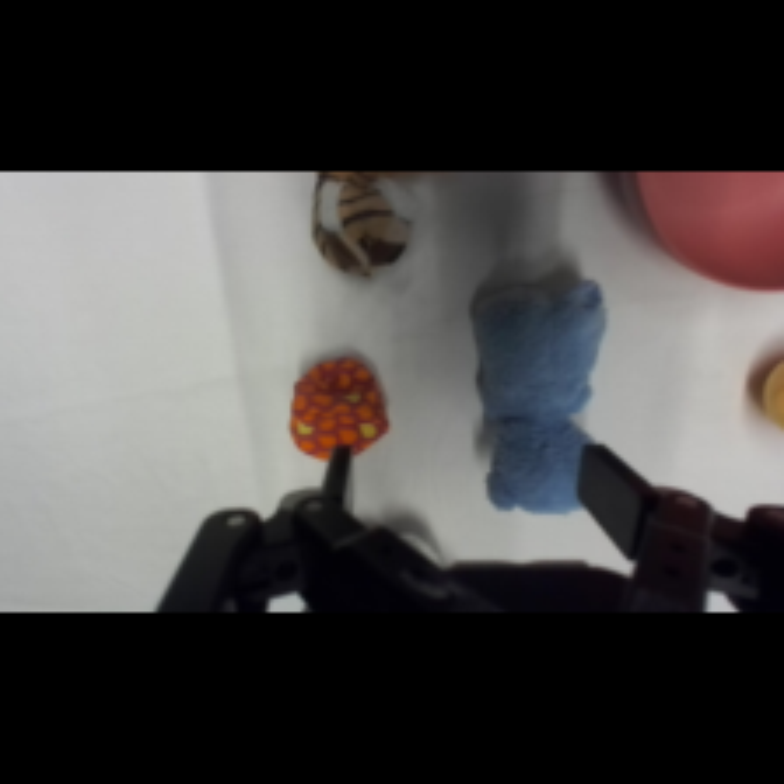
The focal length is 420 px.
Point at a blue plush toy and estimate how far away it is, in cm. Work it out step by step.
Pixel: (537, 390)
Opposite edges: (481, 392), (589, 392)
Apparent size = 589 - 481 = 108 px
Real size ~ 6.7 cm
Depth = focal length * real size / apparent size = 420 * 6.7 / 108 = 26.1 cm
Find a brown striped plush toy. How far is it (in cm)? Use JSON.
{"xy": [362, 218], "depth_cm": 23.2}
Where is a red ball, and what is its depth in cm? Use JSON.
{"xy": [337, 407], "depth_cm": 28.7}
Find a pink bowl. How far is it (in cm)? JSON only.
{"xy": [719, 218], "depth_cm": 26.6}
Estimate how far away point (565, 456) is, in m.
0.260
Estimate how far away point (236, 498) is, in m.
0.359
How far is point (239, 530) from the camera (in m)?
0.098
